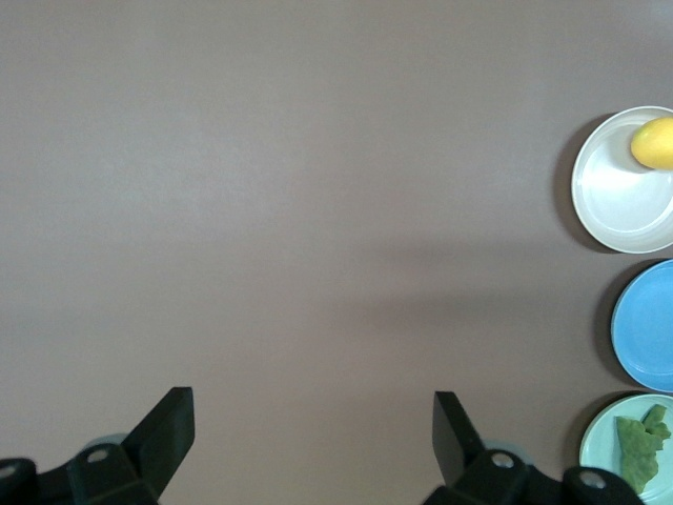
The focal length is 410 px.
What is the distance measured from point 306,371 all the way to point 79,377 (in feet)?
1.046

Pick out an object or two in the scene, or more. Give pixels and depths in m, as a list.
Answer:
- pale green plate (598, 437): 0.601 m
- beige-white plate (615, 199): 0.566 m
- dark green lettuce (639, 447): 0.587 m
- round blue plate (647, 327): 0.586 m
- yellow lemon (653, 142): 0.519 m

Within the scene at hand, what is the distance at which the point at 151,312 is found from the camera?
22.13 inches

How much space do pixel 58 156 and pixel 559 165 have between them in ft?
2.227

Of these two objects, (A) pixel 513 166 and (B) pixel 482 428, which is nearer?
(A) pixel 513 166

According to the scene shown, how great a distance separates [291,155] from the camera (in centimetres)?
54.6

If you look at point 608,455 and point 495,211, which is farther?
point 608,455

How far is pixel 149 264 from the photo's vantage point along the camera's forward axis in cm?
55.4

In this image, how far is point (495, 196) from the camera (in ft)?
1.856

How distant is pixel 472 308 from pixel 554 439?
245 mm

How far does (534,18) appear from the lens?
1.774ft

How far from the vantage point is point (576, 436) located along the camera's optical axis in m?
0.614

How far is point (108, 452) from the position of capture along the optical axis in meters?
0.105

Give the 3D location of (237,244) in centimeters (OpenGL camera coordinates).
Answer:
(-14.0, 1.7, -55.7)

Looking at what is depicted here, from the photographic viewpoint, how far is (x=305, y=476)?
60.1 centimetres

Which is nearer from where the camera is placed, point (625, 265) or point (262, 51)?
point (262, 51)

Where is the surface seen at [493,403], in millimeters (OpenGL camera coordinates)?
(228, -217, -601)

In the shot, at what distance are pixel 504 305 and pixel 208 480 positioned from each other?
0.501 m
